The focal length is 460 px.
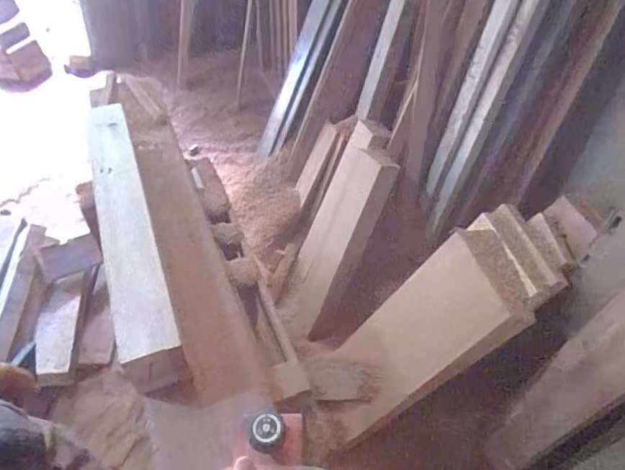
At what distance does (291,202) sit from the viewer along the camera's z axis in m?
1.40

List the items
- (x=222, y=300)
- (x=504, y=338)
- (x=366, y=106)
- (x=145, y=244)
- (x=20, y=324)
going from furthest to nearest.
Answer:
(x=366, y=106)
(x=20, y=324)
(x=504, y=338)
(x=222, y=300)
(x=145, y=244)

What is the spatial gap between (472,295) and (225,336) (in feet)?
1.58

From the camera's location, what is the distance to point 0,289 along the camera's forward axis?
4.199 feet

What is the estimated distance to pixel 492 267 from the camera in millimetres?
871

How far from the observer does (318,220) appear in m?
1.37

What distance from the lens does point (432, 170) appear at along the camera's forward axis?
1.27 meters

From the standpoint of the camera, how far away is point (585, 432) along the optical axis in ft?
2.86

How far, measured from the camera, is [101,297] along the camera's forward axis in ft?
4.45

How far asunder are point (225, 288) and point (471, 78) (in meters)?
0.67

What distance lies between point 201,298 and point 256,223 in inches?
29.96

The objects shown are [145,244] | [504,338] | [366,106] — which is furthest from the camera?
[366,106]

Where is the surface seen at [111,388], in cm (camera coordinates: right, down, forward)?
(-56.4, 43.1, 130.5)

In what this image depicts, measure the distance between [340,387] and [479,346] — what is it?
35.7 centimetres

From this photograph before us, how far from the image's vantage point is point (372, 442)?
1037 mm

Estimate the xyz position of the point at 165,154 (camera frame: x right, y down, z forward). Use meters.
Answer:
(-0.288, -0.157, 0.908)

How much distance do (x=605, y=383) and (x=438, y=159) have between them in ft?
2.11

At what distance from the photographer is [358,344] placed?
1.11 meters

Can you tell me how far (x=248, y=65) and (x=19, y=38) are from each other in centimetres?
101.6

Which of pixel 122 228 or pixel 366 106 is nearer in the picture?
pixel 122 228

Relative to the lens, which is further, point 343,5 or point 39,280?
point 39,280

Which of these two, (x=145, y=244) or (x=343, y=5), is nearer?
(x=145, y=244)

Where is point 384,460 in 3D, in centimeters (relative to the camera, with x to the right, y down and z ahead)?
(16.1, 50.3, 103.4)
